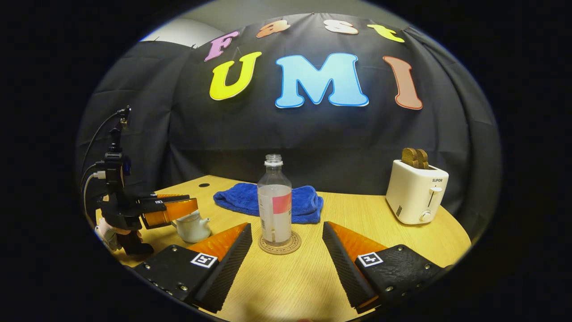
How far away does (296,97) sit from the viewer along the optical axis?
0.452 meters

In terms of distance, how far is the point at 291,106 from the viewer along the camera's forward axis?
18.35 inches

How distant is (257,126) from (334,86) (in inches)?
13.30

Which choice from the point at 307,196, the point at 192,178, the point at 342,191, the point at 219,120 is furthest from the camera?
the point at 192,178

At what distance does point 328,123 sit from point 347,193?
0.295 metres

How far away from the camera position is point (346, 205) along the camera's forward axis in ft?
1.346

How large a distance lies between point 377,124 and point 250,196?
492 millimetres

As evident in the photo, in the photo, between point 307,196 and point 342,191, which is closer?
point 307,196

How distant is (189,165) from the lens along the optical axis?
717 millimetres

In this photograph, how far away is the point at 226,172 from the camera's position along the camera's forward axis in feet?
2.184

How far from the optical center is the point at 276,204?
0.692 feet

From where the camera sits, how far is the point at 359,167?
1.473ft

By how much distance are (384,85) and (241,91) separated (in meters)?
0.573

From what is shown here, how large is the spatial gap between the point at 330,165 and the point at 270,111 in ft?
1.031

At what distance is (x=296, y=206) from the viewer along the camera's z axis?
1.149ft

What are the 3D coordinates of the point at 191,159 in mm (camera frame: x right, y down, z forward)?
(-584, -38, 713)

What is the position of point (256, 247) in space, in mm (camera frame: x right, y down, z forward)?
(-63, 188, 237)

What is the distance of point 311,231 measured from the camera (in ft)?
0.947

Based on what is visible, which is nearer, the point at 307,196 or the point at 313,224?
the point at 313,224

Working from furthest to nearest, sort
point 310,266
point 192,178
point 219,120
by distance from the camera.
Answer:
point 192,178 → point 219,120 → point 310,266

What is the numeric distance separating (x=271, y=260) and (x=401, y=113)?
0.606 meters

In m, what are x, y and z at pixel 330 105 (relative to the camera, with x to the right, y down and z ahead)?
(0.142, -0.226, 0.426)

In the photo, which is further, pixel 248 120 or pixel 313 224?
pixel 248 120
